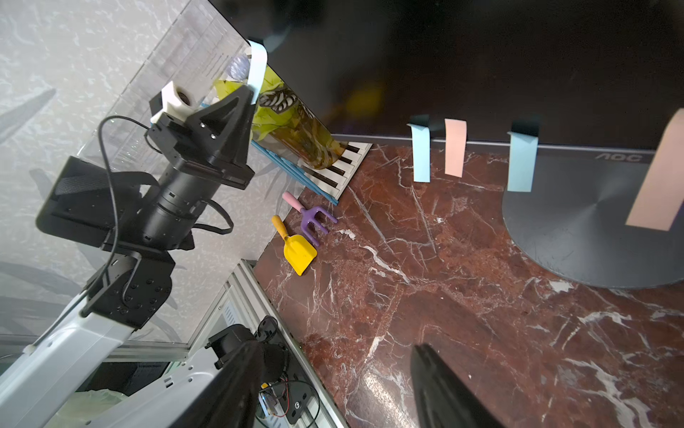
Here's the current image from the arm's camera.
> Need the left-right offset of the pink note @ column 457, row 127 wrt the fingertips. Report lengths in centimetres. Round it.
12 cm to the right.
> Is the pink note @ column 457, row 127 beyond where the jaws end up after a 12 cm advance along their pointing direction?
Yes.
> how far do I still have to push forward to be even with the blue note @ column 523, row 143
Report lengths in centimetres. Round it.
About 16 cm.
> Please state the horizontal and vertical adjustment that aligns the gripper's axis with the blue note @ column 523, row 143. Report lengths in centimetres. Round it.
17 cm to the right and 5 cm up.
